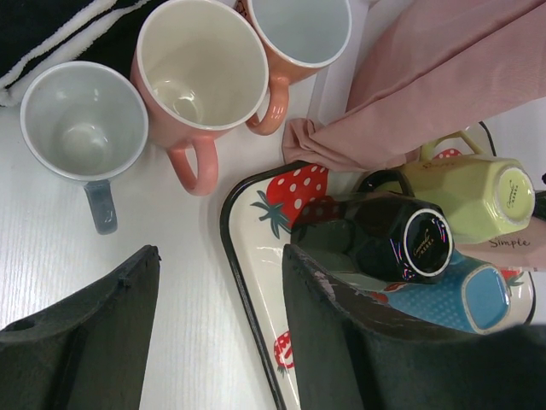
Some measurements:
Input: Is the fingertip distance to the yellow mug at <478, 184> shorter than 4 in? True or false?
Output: false
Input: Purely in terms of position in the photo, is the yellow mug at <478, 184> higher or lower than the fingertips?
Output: higher
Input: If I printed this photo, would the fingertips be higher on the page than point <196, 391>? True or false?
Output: true
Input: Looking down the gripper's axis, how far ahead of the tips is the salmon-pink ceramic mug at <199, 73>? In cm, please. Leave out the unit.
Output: 18.3
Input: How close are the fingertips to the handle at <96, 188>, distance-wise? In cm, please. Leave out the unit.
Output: 11.1
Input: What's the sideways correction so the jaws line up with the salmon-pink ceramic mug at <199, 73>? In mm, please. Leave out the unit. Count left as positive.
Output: 16
